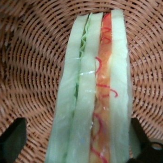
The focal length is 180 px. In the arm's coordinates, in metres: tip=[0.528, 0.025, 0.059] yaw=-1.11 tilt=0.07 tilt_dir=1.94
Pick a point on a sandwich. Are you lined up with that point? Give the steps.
Sandwich: pixel (93, 112)
Spot straight below the gripper: (78, 120)
Error right in the picture ≈ 0.016 m
Error up in the picture ≈ 0.027 m
Picture right, in the arm's axes = (cos(yaw), sin(yaw)) = (cos(-1.11), sin(-1.11)) = (0.445, -0.896)
Picture up, in the arm's axes = (-sin(yaw), cos(yaw)) = (0.896, 0.445)
Move = error right × picture right + error up × picture up = 0.016 × (0.445, -0.896) + 0.027 × (0.896, 0.445) = (0.031, -0.002) m
Goal = tip + move = (0.528, 0.025) + (0.031, -0.002) = (0.559, 0.023) m
Length of the move = √(0.031² + (-0.002)²) = 0.031 m
Lined up (within 0.02 m)? 0.031 ≥ 0.02, so no
